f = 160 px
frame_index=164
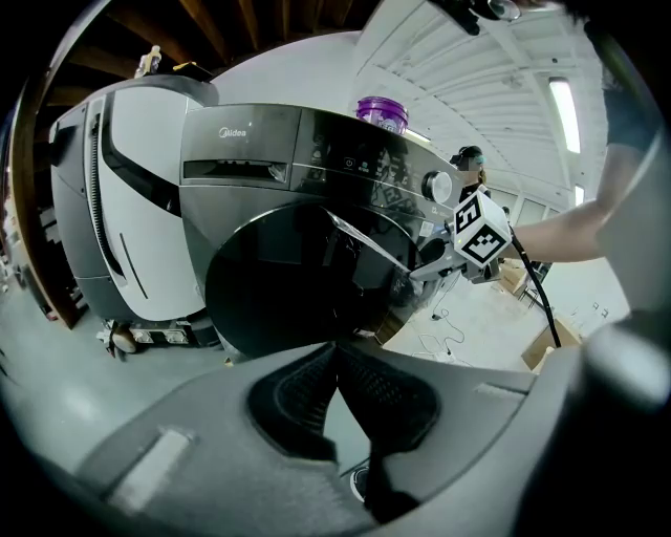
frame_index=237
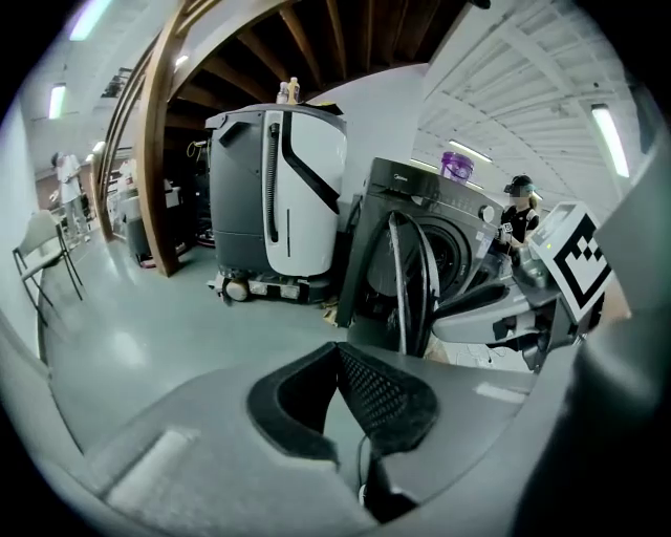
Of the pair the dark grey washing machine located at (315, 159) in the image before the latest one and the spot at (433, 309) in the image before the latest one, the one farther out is the spot at (433, 309) in the image before the latest one.
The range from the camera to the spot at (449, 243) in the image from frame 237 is 22 inches.
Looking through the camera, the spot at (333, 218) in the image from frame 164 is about 9 inches away.
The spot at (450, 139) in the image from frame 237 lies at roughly 99 inches from the camera.
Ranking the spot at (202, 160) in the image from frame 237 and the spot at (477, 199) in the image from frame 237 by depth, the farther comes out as the spot at (202, 160) in the image from frame 237.
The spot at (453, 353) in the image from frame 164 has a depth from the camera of 45 inches.
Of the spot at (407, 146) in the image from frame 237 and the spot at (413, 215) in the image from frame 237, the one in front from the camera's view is the spot at (413, 215) in the image from frame 237.
